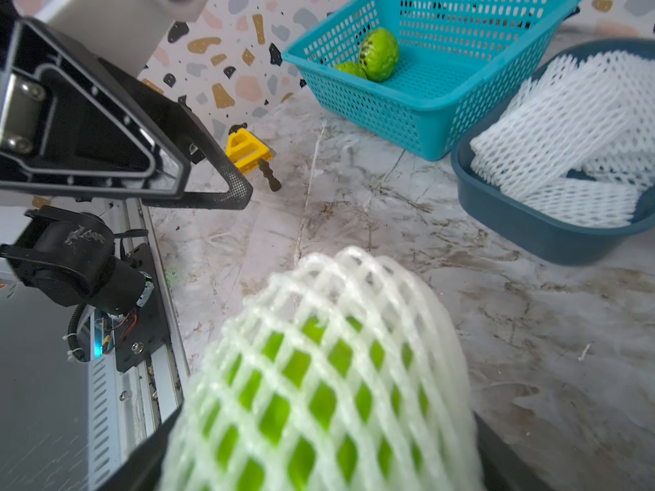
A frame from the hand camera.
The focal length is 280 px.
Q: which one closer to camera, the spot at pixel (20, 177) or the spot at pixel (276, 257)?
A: The spot at pixel (20, 177)
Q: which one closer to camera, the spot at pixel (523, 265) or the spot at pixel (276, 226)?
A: The spot at pixel (523, 265)
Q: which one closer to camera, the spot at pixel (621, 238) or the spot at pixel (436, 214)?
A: The spot at pixel (621, 238)
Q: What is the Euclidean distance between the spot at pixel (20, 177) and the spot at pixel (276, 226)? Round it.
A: Roughly 29 cm
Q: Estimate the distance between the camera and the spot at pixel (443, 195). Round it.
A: Roughly 34 cm
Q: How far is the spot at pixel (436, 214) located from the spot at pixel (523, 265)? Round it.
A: Roughly 10 cm
